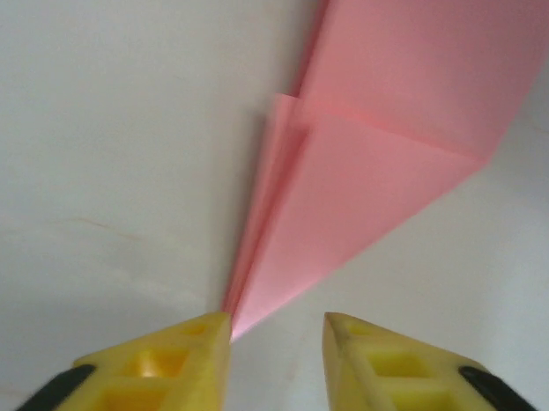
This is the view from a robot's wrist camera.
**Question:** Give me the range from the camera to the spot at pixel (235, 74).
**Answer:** Its depth is about 4.4 inches.

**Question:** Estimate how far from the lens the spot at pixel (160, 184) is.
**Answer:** The camera is 4.5 inches from the spot at pixel (160, 184).

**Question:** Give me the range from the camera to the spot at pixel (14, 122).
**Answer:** 3.9 inches, roughly.

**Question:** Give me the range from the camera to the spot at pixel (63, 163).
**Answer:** It's 4.1 inches away.

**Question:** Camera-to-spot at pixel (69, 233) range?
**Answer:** 4.3 inches from the camera.

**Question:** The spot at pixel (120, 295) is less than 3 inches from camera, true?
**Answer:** Nope.

